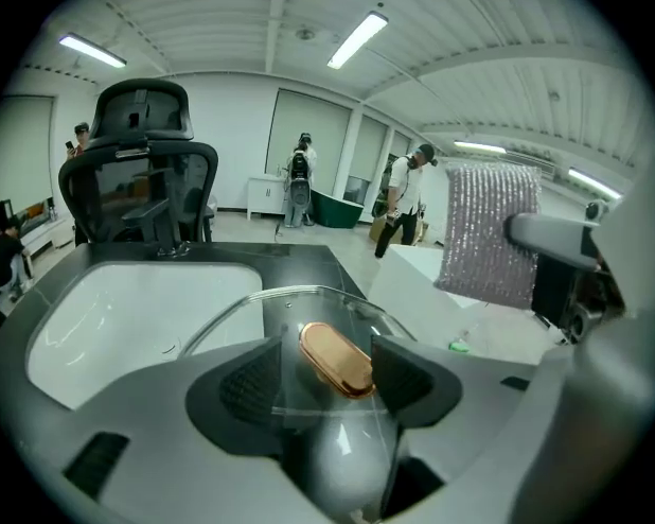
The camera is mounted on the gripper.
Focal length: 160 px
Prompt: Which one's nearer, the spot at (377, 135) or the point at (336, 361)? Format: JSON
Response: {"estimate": "point at (336, 361)"}

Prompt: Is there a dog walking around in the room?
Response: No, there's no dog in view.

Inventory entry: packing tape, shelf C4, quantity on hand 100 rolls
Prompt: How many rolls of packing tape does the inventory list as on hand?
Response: 100 rolls

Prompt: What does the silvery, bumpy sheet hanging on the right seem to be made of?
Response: It looks like plastic bubble wrap.

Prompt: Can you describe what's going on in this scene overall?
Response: This is a wide-angle view of a white room with long ceiling lights, where several people are standing or working in the background. In front is a dark table with a white tray-like item on it, and an office chair behind it. Closer to the camera, the gripper is around a clear glass lid with a copper-coloured handle.

